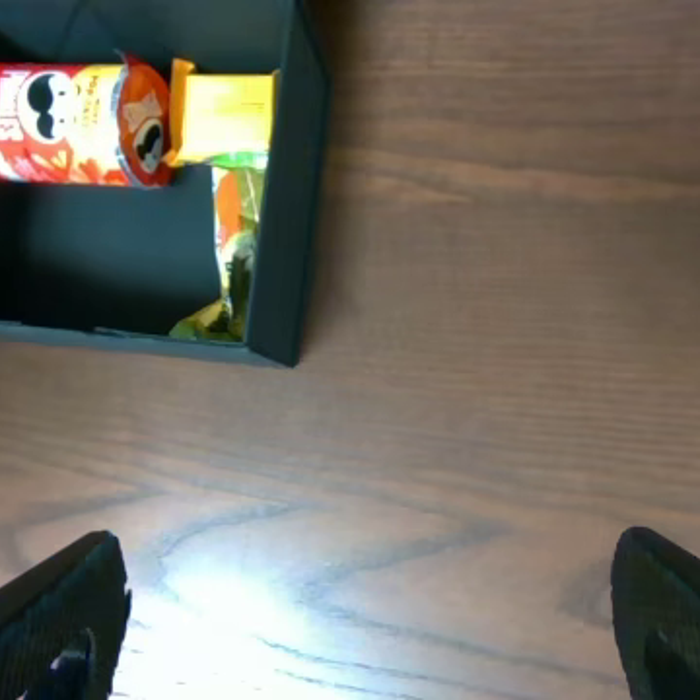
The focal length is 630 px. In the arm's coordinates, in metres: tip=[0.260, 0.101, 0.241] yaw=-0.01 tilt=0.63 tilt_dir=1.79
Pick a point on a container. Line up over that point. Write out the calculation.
Container: pixel (43, 263)
Where the gripper would land: (435, 498)
Gap right in the picture ≈ -0.243 m
Gap up in the picture ≈ 0.140 m
Picture right, in the arm's axes = (cos(yaw), sin(yaw)) = (cos(-0.01), sin(-0.01)) = (1.000, -0.010)
Picture up, in the arm's axes = (-sin(yaw), cos(yaw)) = (0.010, 1.000)
Move = gap right · picture right + gap up · picture up = -0.243 · (1.000, -0.010) + 0.140 · (0.010, 1.000) = (-0.242, 0.142) m
Goal = tip + move = (0.260, 0.101) + (-0.242, 0.142) = (0.018, 0.243) m
Distance to move = √((-0.242)² + 0.142²) = 0.281 m
Lined up to begin with (within 0.02 m)? 0.281 ≥ 0.02, so no
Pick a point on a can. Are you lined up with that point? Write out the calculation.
Can: pixel (57, 123)
Where the gripper would land: (435, 498)
Gap right in the picture ≈ -0.192 m
Gap up in the picture ≈ 0.192 m
Picture right, in the arm's axes = (cos(yaw), sin(yaw)) = (cos(-0.01), sin(-0.01)) = (1.000, -0.010)
Picture up, in the arm's axes = (-sin(yaw), cos(yaw)) = (0.010, 1.000)
Move = gap right · picture right + gap up · picture up = -0.192 · (1.000, -0.010) + 0.192 · (0.010, 1.000) = (-0.190, 0.194) m
Goal = tip + move = (0.260, 0.101) + (-0.190, 0.194) = (0.070, 0.295) m
Distance to move = √((-0.190)² + 0.194²) = 0.272 m
Lined up (within 0.02 m)? 0.272 ≥ 0.02, so no
